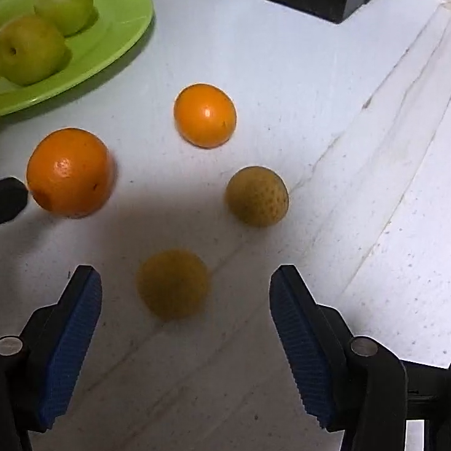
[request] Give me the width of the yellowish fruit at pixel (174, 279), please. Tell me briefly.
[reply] My estimate is 0.028 m.
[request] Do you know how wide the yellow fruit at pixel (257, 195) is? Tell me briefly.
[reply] About 0.028 m across.
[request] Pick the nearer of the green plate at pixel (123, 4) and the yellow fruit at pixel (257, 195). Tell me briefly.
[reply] The closer one is the yellow fruit.
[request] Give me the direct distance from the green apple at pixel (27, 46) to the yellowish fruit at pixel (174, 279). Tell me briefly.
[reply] Straight line: 0.175 m.
